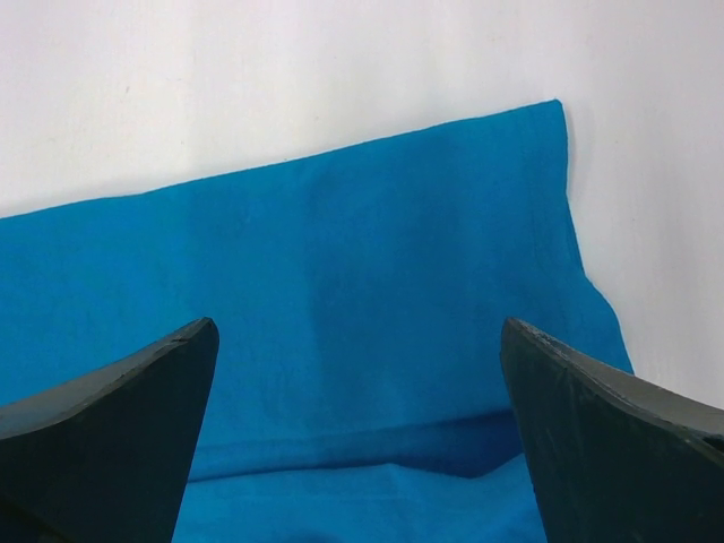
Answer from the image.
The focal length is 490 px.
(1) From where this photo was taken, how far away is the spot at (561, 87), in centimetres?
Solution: I'd say 20.6 cm.
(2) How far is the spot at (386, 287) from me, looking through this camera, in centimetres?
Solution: I'd say 20.5 cm.
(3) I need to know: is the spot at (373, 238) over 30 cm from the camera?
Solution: No.
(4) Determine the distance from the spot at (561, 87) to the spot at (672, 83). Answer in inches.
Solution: About 1.7 in apart.
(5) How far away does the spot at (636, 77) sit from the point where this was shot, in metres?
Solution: The spot at (636, 77) sits about 0.202 m away.
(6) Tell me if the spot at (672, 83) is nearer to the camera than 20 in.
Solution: Yes.
